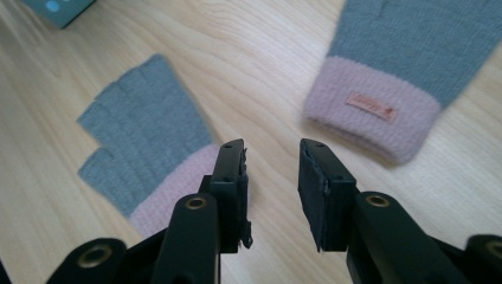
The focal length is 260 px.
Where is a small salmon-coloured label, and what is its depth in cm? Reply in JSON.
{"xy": [361, 101], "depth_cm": 17.4}
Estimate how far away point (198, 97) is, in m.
0.214
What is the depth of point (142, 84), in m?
0.218
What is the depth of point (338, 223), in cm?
7.4
